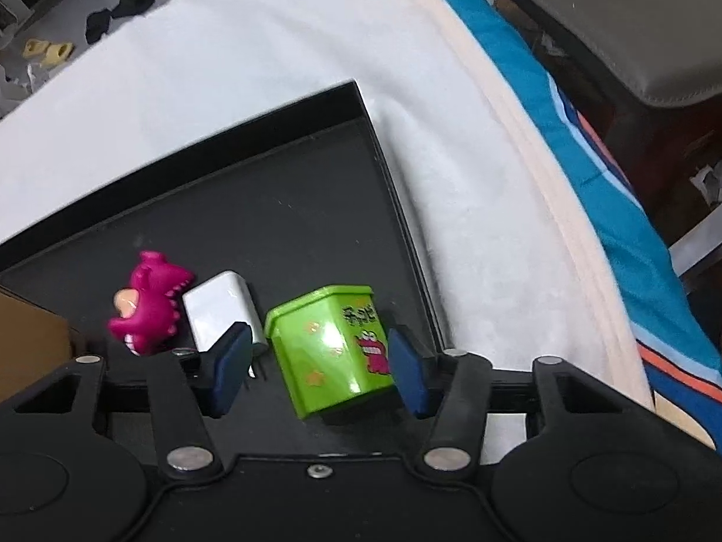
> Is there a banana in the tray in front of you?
No, I don't see a banana in the tray.
> In this image, is the green box at column 331, row 348 narrower than 2 centimeters?
nope
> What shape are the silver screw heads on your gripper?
Round
> Given the white charger at column 222, row 310 and the tray at column 248, row 199, return the one farther from the camera.
tray
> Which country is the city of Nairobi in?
Nairobi is in Kenya.
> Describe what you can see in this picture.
A black tray on a white cloth holds a small magenta toy figure, a white plug-in charger, a bright green container and part of a brown cardboard box, with my black gripper with blue pads in front.
